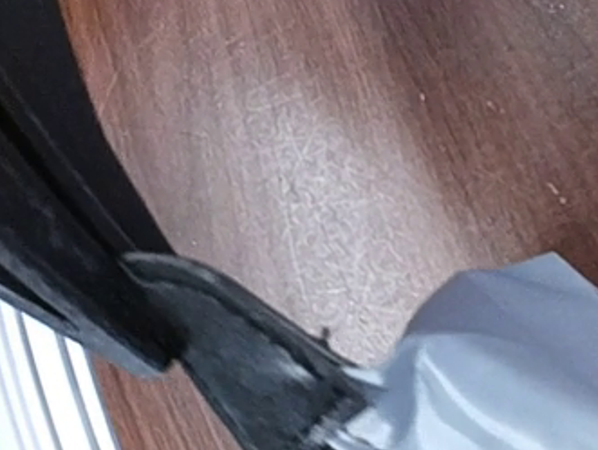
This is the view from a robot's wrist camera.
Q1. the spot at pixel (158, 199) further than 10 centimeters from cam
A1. yes

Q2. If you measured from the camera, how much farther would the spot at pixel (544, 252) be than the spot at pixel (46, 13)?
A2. Close to 9.9 centimeters.

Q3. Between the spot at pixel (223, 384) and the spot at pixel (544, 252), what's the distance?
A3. Roughly 12.3 centimeters.

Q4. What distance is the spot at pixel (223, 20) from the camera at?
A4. Its depth is about 24.1 centimeters.

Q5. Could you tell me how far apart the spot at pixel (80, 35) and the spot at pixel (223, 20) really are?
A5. About 9.1 centimeters apart.

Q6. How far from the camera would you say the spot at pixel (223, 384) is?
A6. Approximately 9.1 centimeters.

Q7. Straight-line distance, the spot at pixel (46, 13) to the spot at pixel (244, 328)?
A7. Best guess: 5.1 centimeters.

